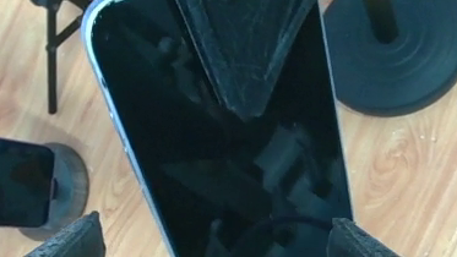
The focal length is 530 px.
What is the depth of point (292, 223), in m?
0.187
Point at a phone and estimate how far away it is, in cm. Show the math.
Location: (241, 178)
Edge pixels: (141, 187), (334, 110)
Span in the image = √((334 − 141)² + (187 − 110)²) = 208 px
Physical span ≈ 6.9 cm
Depth = focal length × physical span ÷ span in the image = 530 × 6.9 ÷ 208 = 17.6 cm
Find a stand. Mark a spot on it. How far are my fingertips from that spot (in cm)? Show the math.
Where the fingertips would meet: pixel (215, 226), depth ≈ 14.9 cm
Stand: pixel (381, 91), depth ≈ 38.2 cm
Forward = object depth − fingertip depth = 38.2 − 14.9 = 23.3 cm
Right of the fingertips ≈ 11.8 cm
Down from the fingertips ≈ -7.0 cm
Total distance = √(forward² + right² + down²) = √(23.3² + 11.8² + (-7.0)²) = 27.0 cm
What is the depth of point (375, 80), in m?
0.384
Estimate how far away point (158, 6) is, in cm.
14.1
